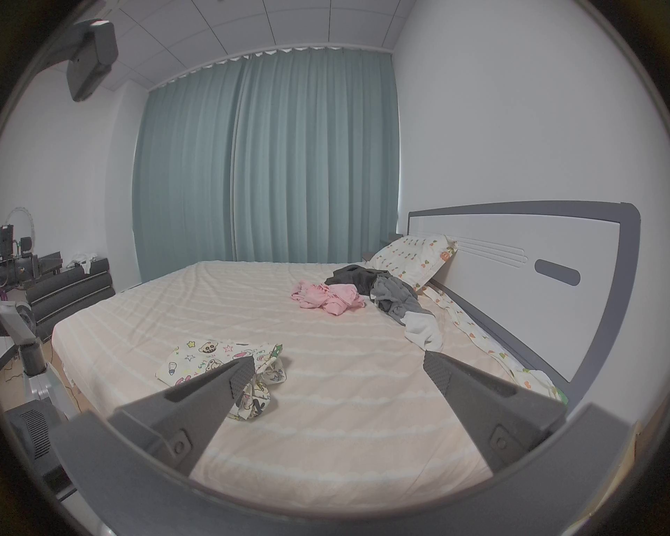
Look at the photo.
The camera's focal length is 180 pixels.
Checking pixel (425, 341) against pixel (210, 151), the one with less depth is pixel (425, 341).
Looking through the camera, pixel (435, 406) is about 283 mm away.
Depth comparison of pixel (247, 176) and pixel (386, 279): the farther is pixel (247, 176).
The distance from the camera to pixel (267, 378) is 352 mm.
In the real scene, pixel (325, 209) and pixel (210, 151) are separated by 1420 mm, point to point.
